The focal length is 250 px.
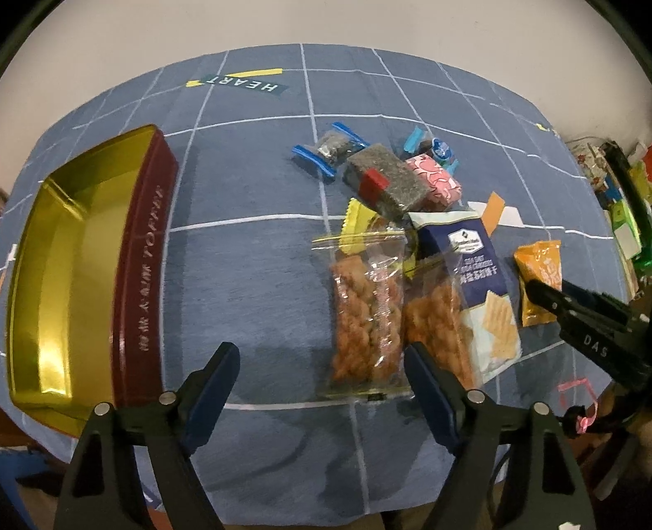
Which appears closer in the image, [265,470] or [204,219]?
[265,470]

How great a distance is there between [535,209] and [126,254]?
14.89 inches

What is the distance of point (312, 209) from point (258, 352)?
10.7 centimetres

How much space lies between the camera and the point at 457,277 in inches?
5.32

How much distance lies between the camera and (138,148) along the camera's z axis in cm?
16.8

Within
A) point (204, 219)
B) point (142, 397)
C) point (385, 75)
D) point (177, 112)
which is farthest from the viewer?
point (385, 75)

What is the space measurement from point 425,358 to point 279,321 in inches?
3.69

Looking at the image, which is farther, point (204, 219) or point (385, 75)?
point (385, 75)

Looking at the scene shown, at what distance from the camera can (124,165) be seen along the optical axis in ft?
0.58

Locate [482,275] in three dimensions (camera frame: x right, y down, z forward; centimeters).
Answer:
(10.4, 0.6, 14.5)

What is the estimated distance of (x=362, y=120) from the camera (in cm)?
23.2

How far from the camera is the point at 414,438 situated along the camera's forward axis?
0.13 m

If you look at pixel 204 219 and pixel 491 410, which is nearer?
pixel 491 410

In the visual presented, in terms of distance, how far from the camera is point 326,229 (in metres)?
0.18

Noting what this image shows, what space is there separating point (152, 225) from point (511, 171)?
0.37 meters

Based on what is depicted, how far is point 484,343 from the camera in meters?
0.13

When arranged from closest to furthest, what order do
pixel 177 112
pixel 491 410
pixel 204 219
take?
pixel 491 410, pixel 204 219, pixel 177 112

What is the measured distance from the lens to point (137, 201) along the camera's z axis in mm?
128

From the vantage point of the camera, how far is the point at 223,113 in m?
0.23

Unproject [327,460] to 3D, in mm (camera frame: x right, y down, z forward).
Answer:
(1, 118, 121)

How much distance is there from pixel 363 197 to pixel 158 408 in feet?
0.60

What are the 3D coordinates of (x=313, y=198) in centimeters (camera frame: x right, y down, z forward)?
(-0.9, -5.0, 18.8)

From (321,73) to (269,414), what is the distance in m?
0.38
